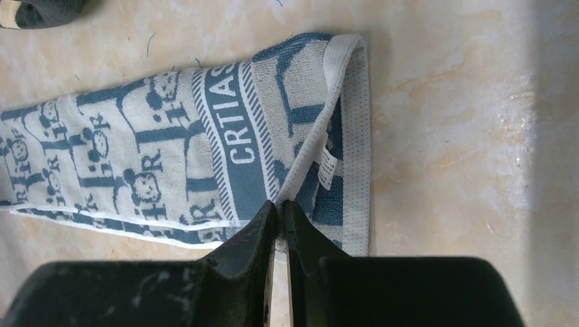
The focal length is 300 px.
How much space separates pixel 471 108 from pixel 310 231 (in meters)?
0.092

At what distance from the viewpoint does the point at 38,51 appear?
0.921ft

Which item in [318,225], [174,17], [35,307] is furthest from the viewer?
[174,17]

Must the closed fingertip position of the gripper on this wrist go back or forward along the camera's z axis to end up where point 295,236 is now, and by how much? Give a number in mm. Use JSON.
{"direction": "back", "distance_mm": 52}

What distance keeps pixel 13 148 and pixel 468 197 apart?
1.514ft

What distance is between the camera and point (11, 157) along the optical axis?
1.155 feet

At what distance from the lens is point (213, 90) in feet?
0.573

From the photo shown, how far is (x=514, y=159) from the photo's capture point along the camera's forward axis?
12.6 centimetres

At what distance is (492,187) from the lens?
132 millimetres

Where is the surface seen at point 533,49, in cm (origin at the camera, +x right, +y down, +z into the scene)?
(9.6, -4.6, 11.4)

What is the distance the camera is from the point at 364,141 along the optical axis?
0.152 meters

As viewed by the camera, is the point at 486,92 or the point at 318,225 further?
the point at 318,225

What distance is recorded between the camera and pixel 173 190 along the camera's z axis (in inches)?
8.70

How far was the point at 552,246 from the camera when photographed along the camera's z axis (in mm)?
127

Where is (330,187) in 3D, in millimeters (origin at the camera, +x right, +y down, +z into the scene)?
(22, 12, 162)

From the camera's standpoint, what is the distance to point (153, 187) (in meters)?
0.232

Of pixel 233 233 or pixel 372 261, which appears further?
pixel 233 233

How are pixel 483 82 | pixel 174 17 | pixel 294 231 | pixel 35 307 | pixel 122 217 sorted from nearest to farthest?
pixel 35 307 → pixel 294 231 → pixel 483 82 → pixel 174 17 → pixel 122 217

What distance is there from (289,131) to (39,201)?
13.48 inches

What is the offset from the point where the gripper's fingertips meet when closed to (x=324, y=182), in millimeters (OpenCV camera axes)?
(23, -11, 12)

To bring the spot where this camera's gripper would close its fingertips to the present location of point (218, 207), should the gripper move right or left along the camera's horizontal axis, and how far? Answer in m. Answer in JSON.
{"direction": "left", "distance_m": 0.045}

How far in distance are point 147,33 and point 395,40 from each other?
6.74 inches

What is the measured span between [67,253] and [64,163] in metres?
0.139

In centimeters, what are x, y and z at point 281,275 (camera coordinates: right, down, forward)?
(-0.6, 7.7, 20.5)

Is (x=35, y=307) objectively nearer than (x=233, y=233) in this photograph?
Yes

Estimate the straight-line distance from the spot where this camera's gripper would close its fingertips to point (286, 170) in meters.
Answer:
0.029

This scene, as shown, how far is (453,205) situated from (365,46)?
88 millimetres
